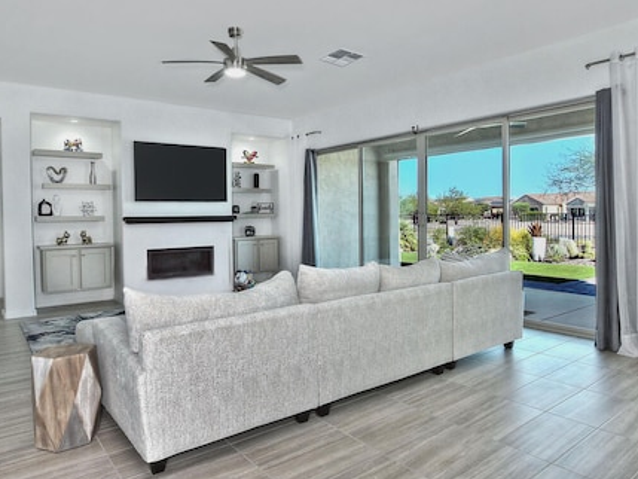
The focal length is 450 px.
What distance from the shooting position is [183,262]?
671 cm

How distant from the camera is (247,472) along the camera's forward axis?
223cm

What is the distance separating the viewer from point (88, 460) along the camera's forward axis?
231 centimetres

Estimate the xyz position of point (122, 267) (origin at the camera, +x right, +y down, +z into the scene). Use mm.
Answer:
(-2723, 375, 6122)

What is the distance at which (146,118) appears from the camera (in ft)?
20.7

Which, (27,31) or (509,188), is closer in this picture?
(27,31)

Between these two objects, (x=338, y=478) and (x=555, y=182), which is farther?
(x=555, y=182)

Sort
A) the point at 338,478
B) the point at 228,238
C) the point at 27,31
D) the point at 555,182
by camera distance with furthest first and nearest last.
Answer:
the point at 228,238, the point at 555,182, the point at 27,31, the point at 338,478

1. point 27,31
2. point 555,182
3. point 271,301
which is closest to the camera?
point 271,301

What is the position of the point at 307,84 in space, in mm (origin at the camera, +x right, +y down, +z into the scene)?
(-164, -1996, 5717)

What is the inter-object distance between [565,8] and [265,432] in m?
3.92

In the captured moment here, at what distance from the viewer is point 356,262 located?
24.0 feet

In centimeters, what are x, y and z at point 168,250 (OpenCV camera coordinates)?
(-221, 16, 650)

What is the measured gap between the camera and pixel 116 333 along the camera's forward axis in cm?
250

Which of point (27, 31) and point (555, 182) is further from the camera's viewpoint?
point (555, 182)

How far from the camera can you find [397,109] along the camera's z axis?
20.2ft

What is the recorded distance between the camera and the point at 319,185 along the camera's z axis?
7.71m

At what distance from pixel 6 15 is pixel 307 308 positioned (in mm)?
3415

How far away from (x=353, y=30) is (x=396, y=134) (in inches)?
93.5

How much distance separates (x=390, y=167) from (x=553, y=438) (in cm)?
463

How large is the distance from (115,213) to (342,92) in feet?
12.2

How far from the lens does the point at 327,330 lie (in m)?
2.72

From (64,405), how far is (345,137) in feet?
18.1
